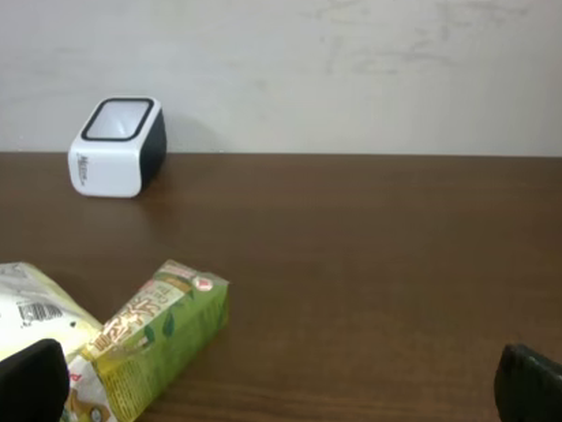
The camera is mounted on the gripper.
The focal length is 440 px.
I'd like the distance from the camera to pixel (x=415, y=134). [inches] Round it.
The estimated depth of pixel (x=415, y=134) from the camera is 24 in.

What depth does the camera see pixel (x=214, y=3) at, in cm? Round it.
Pixel (x=214, y=3) lies at roughly 54 cm from the camera.

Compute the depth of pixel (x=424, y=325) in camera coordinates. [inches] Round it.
Along the camera's viewing axis, pixel (x=424, y=325) is 13 in out.

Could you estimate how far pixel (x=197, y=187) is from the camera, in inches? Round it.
The depth of pixel (x=197, y=187) is 22 in.

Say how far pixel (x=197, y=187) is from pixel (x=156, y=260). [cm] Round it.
A straight line from pixel (x=197, y=187) to pixel (x=156, y=260) would be 15 cm long.

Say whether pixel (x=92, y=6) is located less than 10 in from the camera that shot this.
No

